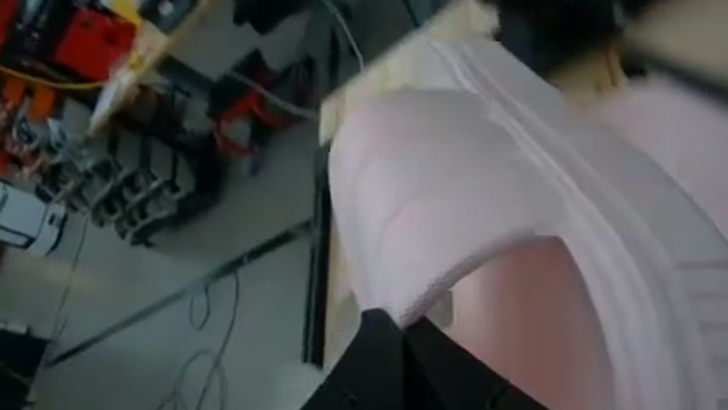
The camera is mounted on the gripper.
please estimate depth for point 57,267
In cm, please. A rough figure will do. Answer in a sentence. The camera sees point 57,267 at a depth of 502 cm.
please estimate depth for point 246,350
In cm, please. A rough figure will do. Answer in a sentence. The camera sees point 246,350 at a depth of 252 cm.
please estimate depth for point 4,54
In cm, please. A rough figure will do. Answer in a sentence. The camera sees point 4,54 at a depth of 274 cm.
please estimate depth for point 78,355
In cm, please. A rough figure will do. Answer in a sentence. The camera sees point 78,355 at a depth of 410 cm.
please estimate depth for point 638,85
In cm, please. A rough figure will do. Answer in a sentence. The camera sees point 638,85 at a depth of 52 cm.
